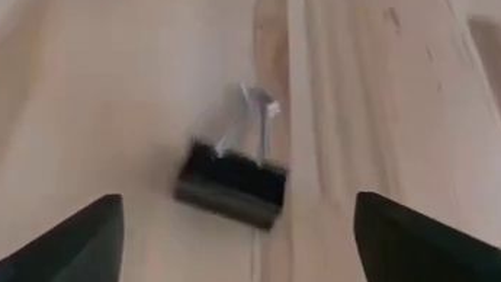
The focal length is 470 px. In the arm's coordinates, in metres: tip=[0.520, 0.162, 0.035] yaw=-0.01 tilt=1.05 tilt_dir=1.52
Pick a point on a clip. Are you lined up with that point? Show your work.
Clip: pixel (228, 188)
Spot straight below the gripper: (230, 270)
Error right in the image ≈ -0.001 m
Error up in the image ≈ 0.022 m
Image right, in the arm's axes = (cos(yaw), sin(yaw)) = (cos(-0.01), sin(-0.01)) = (1.000, -0.010)
Image up, in the arm's axes = (-sin(yaw), cos(yaw)) = (0.010, 1.000)
Move = error right × image right + error up × image up = -0.001 × (1.000, -0.010) + 0.022 × (0.010, 1.000) = (-0.001, 0.022) m
New position = tip + move = (0.520, 0.162) + (-0.001, 0.022) = (0.519, 0.184) m
Distance to move = √((-0.001)² + 0.022²) = 0.022 m
Lined up (within 0.02 m)? 0.022 ≥ 0.02, so no
